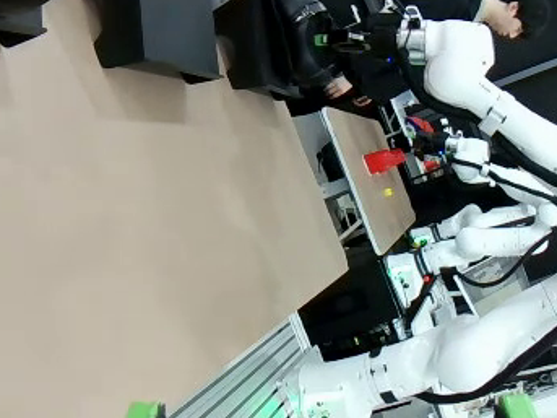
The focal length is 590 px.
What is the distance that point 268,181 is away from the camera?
1076 millimetres

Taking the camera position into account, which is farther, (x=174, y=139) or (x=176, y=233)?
(x=174, y=139)

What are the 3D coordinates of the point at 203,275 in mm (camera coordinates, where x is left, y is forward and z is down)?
(96, 743, 84)

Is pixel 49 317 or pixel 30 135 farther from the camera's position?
pixel 30 135

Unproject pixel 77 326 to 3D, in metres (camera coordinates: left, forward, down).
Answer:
(0.184, 0.507, 0.103)

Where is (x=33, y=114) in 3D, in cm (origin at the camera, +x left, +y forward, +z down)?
(24.7, 55.4, -9.6)

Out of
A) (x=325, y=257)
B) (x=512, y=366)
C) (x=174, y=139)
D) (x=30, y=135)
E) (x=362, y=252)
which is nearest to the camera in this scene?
(x=30, y=135)

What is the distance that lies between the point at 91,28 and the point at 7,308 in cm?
40.5

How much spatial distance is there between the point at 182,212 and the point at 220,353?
0.612ft

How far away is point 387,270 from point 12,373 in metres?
1.852

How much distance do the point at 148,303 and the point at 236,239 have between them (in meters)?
0.270

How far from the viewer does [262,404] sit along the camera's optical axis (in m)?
1.012

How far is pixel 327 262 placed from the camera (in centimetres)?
119.9

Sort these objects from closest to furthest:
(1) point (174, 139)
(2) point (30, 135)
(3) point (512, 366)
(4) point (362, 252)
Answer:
1. (2) point (30, 135)
2. (1) point (174, 139)
3. (3) point (512, 366)
4. (4) point (362, 252)

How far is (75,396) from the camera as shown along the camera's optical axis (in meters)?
0.469

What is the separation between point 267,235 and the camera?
976 mm

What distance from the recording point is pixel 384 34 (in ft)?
3.514

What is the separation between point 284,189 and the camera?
1132 mm

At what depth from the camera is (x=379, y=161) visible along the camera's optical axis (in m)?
2.540

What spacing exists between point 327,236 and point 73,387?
2.768ft

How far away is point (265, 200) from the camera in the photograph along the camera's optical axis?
1030 mm

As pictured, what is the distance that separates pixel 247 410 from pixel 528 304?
52.9cm

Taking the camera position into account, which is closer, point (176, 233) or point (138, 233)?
point (138, 233)
